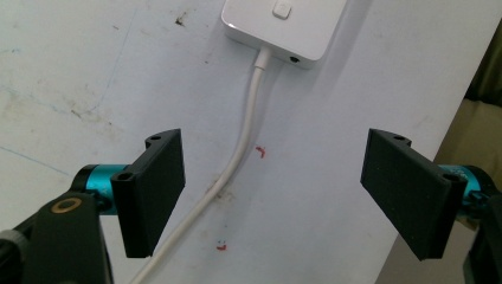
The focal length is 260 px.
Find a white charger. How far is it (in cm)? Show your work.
Pixel: (288, 25)
Endpoints: (226, 34), (332, 34)
Size in pixels = 332 - 226 = 106 px
Actual size ≈ 8.5 cm
Depth = focal length × actual size / size in pixels = 260 × 8.5 / 106 = 20.8 cm
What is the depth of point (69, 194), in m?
0.07
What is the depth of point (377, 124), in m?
0.23
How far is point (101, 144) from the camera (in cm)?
23.5
